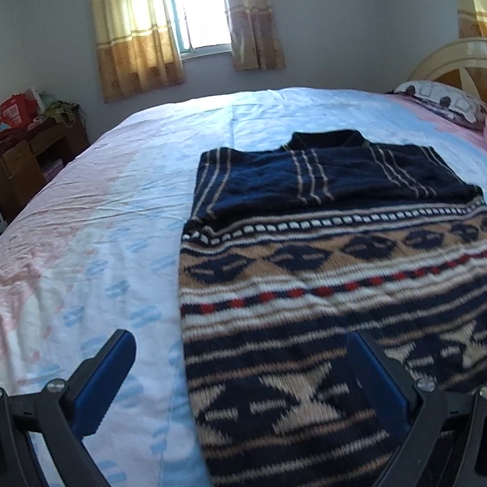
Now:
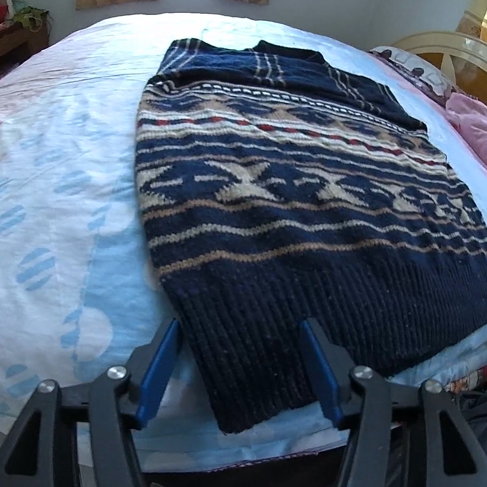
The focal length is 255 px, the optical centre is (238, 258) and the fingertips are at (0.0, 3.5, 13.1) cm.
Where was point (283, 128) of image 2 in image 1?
[343, 286]
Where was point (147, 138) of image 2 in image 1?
[193, 339]
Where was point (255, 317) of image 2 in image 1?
out of view
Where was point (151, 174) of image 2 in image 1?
[204, 399]
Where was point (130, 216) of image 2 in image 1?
[190, 441]
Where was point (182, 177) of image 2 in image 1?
[236, 407]
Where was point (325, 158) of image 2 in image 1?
[391, 322]
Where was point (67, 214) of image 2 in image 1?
[127, 430]
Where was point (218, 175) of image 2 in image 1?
[275, 400]
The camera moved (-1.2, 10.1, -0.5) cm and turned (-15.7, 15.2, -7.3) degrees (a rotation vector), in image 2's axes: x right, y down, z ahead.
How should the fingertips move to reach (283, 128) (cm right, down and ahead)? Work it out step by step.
Match in image 1: (343, 286)
Lens distortion: too large to triangulate
Estimated depth ≈ 22.4 cm
Right of the camera ≈ 4.5 cm
Down from the camera ≈ -12.8 cm
From the fingertips = (right, down, depth) − fingertips = (4.5, -12.8, 22.4) − (0.0, 3.5, 13.1) = (4.5, -16.3, 9.3) cm
Between the fingers? no
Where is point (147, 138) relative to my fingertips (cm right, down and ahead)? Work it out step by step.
Match in image 1: (193, 339)
Lens distortion: too large to triangulate
Estimated depth ≈ 18.2 cm
Right of the camera ≈ -7.4 cm
Down from the camera ≈ -9.8 cm
From the fingertips = (right, down, depth) − fingertips = (-7.4, -9.8, 18.2) − (0.0, 3.5, 13.1) = (-7.4, -13.3, 5.1) cm
Between the fingers? no
